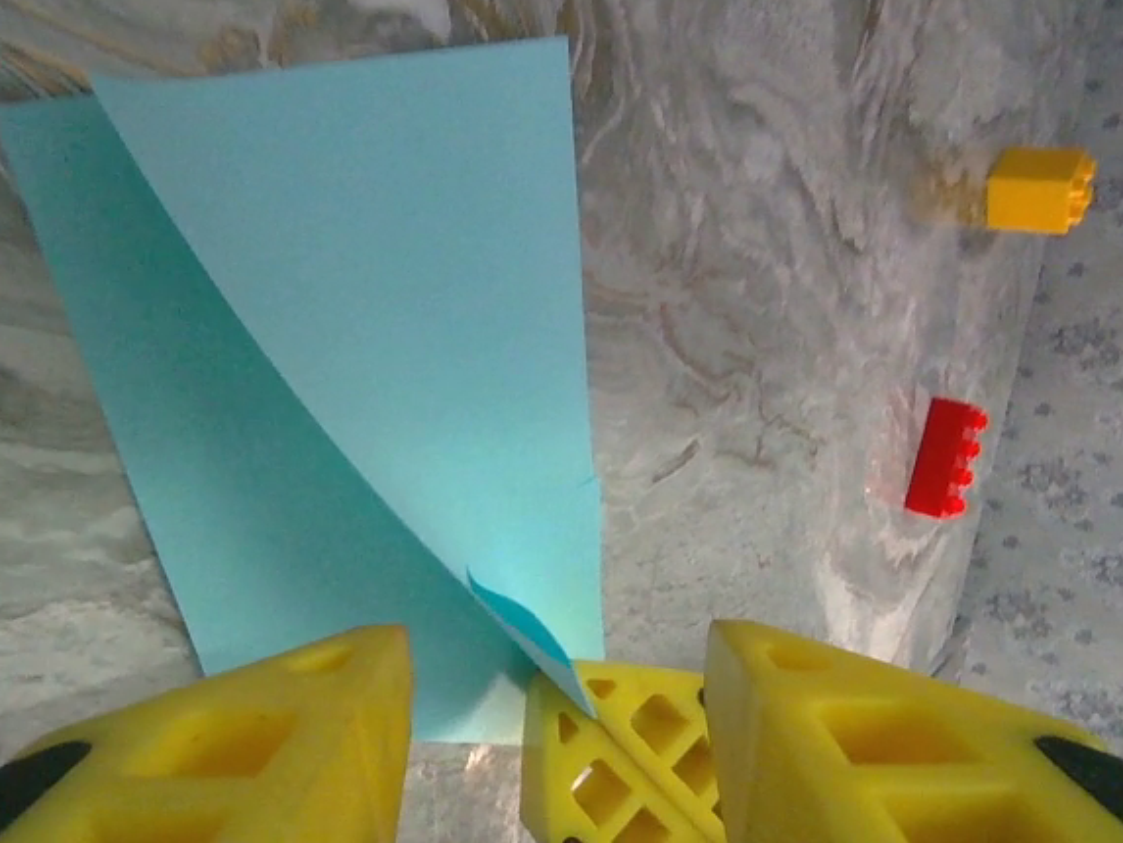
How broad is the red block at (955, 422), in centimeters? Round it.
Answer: Around 3 cm, I'd say.
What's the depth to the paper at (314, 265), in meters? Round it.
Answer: The camera is 0.13 m from the paper at (314, 265).
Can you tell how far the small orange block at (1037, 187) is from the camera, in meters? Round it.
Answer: It's about 0.39 m away.
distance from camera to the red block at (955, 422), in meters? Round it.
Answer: Roughly 0.41 m from the viewpoint.
